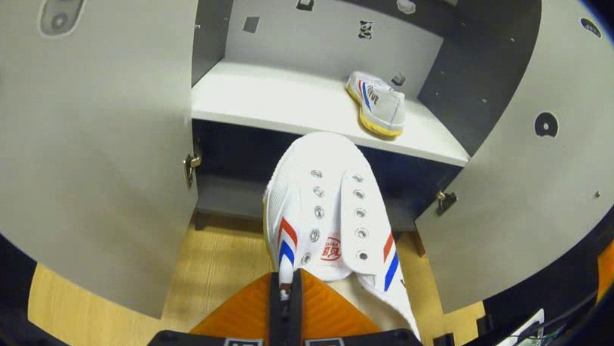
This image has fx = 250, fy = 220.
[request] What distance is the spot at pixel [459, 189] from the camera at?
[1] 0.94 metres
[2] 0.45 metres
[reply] 2
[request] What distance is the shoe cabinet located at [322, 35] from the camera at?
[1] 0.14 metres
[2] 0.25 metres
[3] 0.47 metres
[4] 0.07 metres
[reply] 3
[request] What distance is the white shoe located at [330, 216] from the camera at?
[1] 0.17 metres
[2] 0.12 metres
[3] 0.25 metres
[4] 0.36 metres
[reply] 1
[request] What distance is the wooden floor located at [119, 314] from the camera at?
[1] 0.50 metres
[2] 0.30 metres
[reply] 2
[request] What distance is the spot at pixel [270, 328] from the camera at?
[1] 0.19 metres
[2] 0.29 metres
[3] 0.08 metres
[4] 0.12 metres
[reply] 3
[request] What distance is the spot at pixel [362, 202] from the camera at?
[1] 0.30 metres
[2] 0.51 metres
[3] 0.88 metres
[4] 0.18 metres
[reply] 4
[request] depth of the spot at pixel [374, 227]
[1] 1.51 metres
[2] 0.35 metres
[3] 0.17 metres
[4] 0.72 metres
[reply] 3
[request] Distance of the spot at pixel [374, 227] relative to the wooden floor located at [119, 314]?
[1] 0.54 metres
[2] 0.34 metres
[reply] 1
